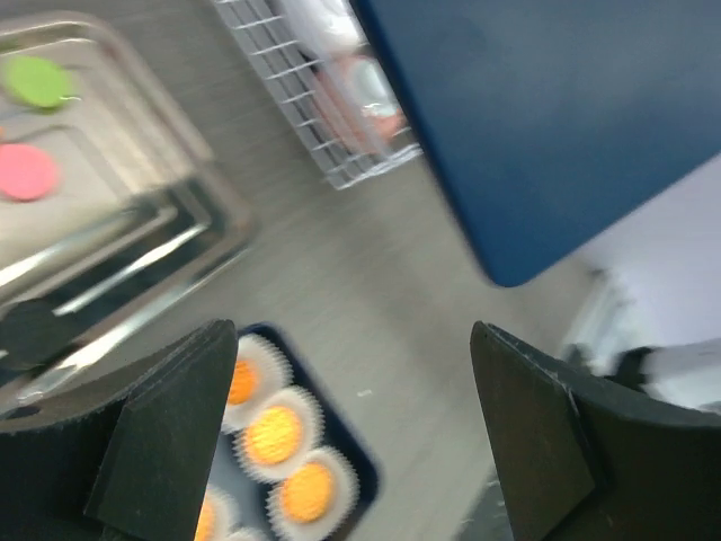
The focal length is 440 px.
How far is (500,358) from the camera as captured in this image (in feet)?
0.39

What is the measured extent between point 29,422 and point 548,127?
193 mm

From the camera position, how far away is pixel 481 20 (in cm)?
16.4

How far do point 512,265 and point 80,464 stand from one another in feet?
0.63

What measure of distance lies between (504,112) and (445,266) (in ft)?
1.34

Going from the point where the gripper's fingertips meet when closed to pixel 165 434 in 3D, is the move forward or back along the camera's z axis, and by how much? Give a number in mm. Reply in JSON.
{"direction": "back", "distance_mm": 55}

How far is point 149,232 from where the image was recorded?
1.247ft

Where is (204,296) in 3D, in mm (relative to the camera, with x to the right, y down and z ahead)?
(-140, 21, 394)

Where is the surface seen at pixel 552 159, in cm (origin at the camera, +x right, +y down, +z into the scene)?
(8.3, -5.0, 19.2)

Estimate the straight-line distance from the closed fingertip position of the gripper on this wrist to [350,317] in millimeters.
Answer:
326

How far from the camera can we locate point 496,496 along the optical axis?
20.53 inches

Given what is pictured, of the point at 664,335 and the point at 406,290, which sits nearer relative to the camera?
the point at 406,290

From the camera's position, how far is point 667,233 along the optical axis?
0.73 metres

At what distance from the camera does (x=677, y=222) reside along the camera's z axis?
714 millimetres

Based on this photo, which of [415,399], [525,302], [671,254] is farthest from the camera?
[671,254]

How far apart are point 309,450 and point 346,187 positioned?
0.943 feet

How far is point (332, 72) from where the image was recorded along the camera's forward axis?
0.48 m

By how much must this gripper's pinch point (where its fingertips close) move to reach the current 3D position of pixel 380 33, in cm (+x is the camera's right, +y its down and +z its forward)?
(1.0, -10.0, 0.1)

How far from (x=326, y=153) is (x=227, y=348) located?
1.333 feet

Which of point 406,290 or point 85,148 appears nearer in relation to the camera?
point 85,148

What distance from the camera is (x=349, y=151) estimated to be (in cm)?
52.5

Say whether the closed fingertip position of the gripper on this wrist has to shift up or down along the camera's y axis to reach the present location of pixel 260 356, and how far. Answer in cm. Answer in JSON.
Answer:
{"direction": "down", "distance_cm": 5.5}

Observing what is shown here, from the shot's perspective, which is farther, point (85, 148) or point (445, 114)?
point (85, 148)

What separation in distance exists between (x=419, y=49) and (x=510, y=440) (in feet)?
0.43

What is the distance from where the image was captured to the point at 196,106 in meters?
0.44

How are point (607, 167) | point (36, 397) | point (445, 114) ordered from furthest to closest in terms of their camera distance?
1. point (36, 397)
2. point (607, 167)
3. point (445, 114)

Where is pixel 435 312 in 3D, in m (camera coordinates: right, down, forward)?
(0.091, 0.049, 0.544)
